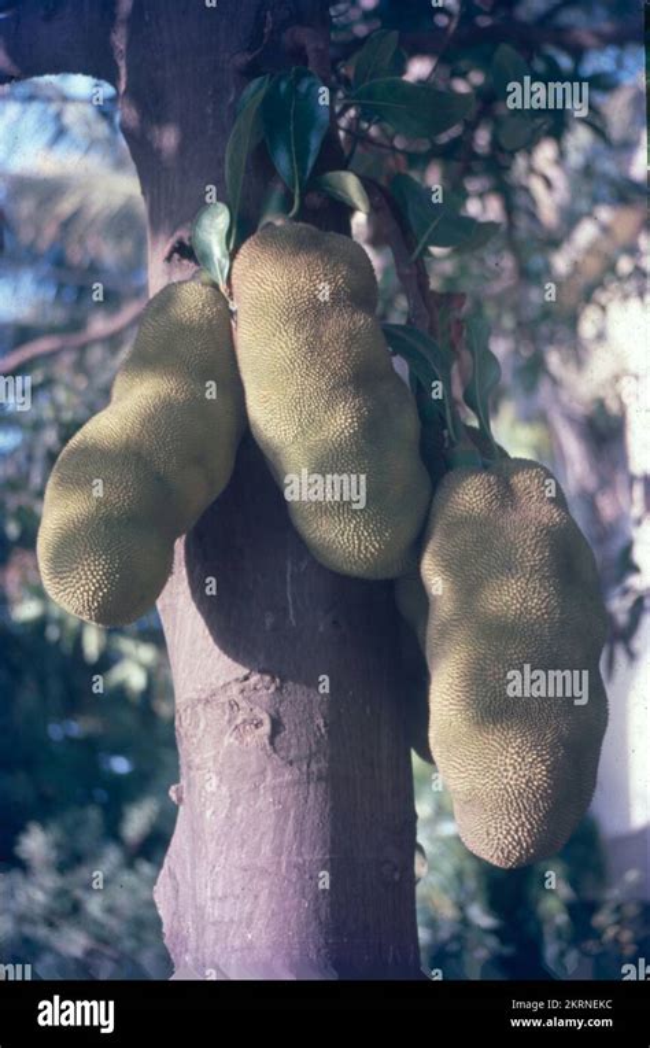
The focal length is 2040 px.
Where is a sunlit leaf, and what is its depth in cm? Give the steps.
Pixel: (213, 242)
Opposite edges: (210, 205), (220, 286)
Span in pixels = √((220 − 210)² + (286 − 205)²) = 82 px
True span ≈ 8.3 cm
Distance = focal length × true span ÷ span in pixels = 2040 × 8.3 ÷ 82 = 206.5 cm
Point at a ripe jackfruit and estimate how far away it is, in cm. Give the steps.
Pixel: (490, 649)
Opposite edges: (501, 462), (525, 863)
Span in pixels = √((525 − 501)² + (863 − 462)²) = 402 px
True span ≈ 37.7 cm
Distance = focal length × true span ÷ span in pixels = 2040 × 37.7 ÷ 402 = 191.3 cm
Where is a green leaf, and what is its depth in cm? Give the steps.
Pixel: (243, 144)
Opposite edges: (231, 247), (258, 77)
Span in pixels = √((258 − 231)² + (247 − 77)²) = 172 px
True span ≈ 17.6 cm
Distance = focal length × true span ÷ span in pixels = 2040 × 17.6 ÷ 172 = 208.7 cm
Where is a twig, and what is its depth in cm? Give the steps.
Pixel: (401, 255)
Opposite edges: (372, 179), (429, 329)
Span in pixels = √((429 − 372)² + (329 − 179)²) = 160 px
True span ≈ 17.7 cm
Distance = focal length × true span ÷ span in pixels = 2040 × 17.7 ÷ 160 = 225.7 cm
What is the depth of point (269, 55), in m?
2.182
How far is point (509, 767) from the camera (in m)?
1.874
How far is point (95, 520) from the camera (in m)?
1.890
